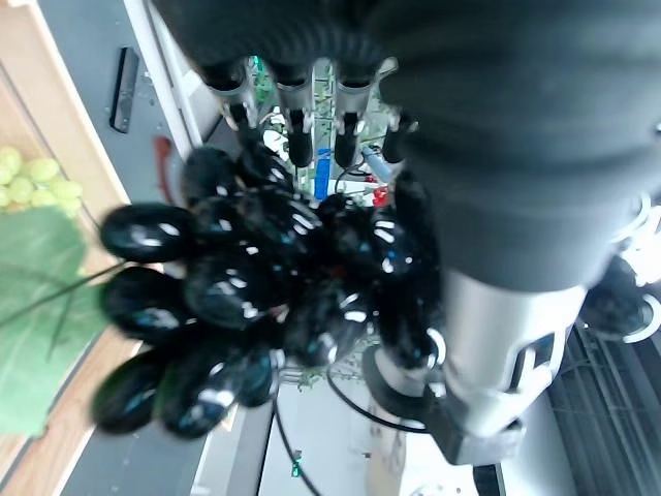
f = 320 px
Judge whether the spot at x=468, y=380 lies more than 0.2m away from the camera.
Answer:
no
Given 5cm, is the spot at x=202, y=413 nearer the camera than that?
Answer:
no
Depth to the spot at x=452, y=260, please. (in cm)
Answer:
Looks like 7.3cm.
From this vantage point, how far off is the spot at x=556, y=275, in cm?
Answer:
Estimated at 6.4cm.
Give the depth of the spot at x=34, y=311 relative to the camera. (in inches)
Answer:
Close to 7.2in.
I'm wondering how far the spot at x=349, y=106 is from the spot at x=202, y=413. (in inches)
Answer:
Looks like 5.0in.
